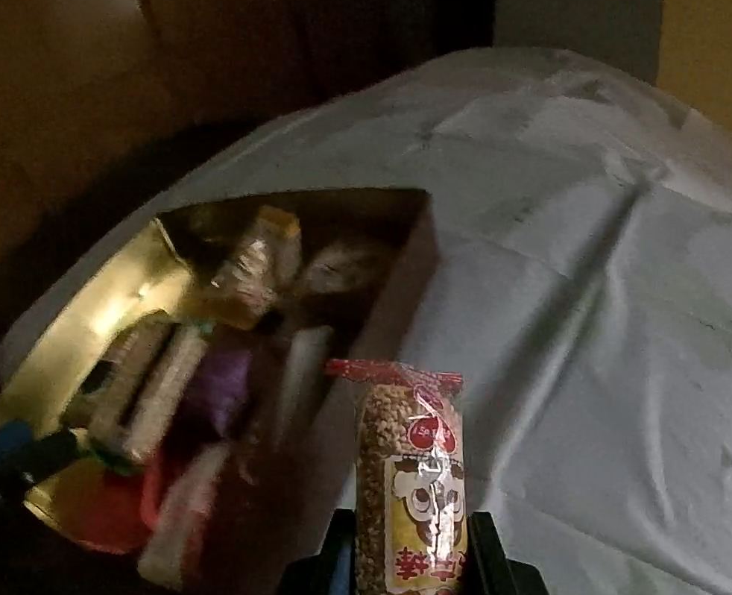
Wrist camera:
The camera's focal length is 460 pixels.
Where in the image can you see the gold-lined rectangular box? If it isn't there, say 'N/A'. [115, 299]
Less than 8 inches from the camera: is that where the point at [546, 133] is? no
